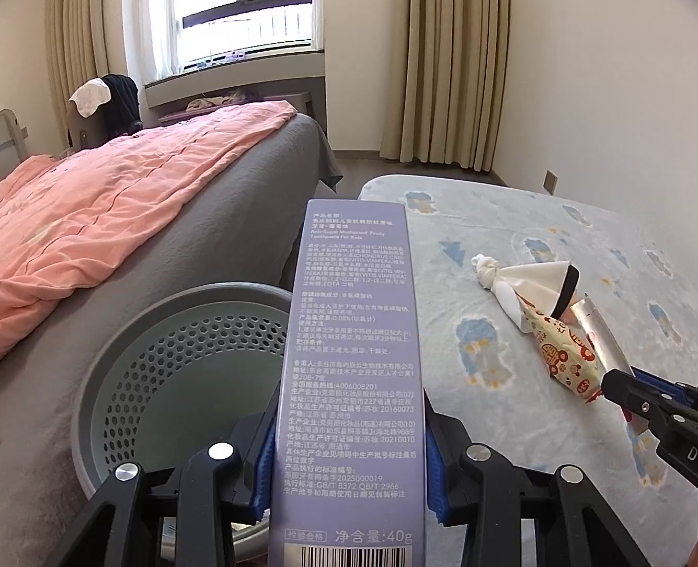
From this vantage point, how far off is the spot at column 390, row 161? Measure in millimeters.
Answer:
Looks like 1942 millimeters.
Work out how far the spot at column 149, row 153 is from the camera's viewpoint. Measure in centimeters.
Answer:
Maybe 56.8 centimeters.
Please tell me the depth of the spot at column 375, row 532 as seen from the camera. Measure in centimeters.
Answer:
Somewhere near 6.5 centimeters.
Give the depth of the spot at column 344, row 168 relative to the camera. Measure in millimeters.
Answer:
It's roughly 1854 millimeters from the lens.
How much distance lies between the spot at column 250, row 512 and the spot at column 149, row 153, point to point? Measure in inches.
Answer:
Estimated: 29.2 inches.
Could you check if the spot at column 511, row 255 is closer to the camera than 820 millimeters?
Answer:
Yes
